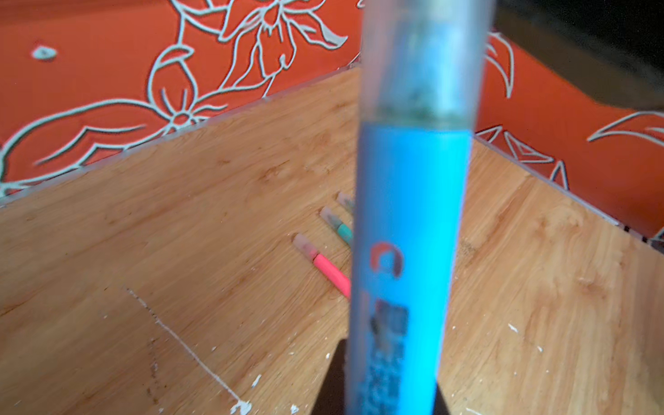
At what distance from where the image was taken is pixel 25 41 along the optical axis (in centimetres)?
36.7

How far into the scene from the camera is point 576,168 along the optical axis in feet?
1.77

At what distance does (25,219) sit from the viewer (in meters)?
0.40

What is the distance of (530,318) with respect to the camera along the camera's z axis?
35.8cm

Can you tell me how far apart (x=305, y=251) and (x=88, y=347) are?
21.4 centimetres

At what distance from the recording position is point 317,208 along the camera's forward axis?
1.450 feet

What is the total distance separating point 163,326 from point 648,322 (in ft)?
1.91

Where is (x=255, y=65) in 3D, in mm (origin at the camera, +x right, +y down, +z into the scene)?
(-140, -248, 570)

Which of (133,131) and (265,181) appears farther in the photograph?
(133,131)

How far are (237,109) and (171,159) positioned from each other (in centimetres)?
16.4

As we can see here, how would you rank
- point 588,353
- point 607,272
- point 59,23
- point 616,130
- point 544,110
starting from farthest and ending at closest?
point 544,110, point 616,130, point 607,272, point 59,23, point 588,353

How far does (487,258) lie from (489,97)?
0.36 meters

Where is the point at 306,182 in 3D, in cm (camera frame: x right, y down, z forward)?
(-3.6, -3.8, 47.1)

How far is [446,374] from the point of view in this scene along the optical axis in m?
0.32

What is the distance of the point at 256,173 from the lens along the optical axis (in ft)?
1.56

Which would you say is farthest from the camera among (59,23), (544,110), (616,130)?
(544,110)

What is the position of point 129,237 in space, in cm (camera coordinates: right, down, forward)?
(-23.5, 3.1, 39.9)

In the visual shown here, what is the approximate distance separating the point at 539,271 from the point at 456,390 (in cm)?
20.5

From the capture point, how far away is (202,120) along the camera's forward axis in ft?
1.84

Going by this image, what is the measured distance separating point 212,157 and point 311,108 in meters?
0.20

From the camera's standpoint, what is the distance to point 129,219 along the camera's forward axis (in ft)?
1.36

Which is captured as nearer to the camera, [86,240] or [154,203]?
[86,240]
